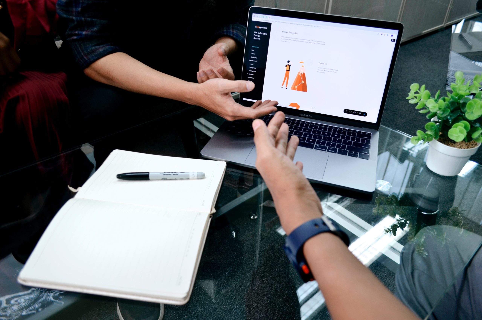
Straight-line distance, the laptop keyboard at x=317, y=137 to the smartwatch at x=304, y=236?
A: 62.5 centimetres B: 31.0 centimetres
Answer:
B
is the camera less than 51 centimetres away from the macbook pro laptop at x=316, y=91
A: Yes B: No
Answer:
B
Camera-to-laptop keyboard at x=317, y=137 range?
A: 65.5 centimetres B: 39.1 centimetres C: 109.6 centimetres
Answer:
A
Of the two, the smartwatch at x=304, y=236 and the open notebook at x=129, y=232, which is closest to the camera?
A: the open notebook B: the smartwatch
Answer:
B
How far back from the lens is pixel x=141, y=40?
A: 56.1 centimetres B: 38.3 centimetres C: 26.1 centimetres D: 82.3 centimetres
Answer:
D
